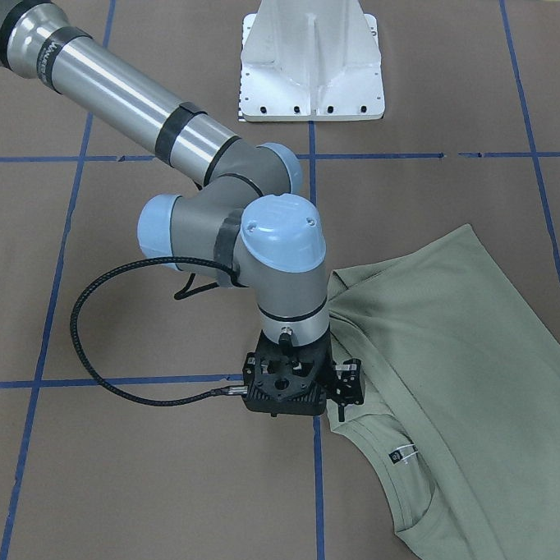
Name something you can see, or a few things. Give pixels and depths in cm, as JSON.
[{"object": "white pedestal base", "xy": [301, 59], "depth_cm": 98.4}]
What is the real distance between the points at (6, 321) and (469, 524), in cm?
72.8
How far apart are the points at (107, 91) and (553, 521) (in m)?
0.769
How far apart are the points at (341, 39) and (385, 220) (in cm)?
33.4
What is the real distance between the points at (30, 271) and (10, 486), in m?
0.323
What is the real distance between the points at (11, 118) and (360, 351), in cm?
75.6
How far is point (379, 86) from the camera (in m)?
1.064
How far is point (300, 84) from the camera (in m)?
1.030
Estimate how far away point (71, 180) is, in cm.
96.2
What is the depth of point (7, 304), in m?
0.855
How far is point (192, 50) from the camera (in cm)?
109.2
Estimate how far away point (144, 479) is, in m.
0.761
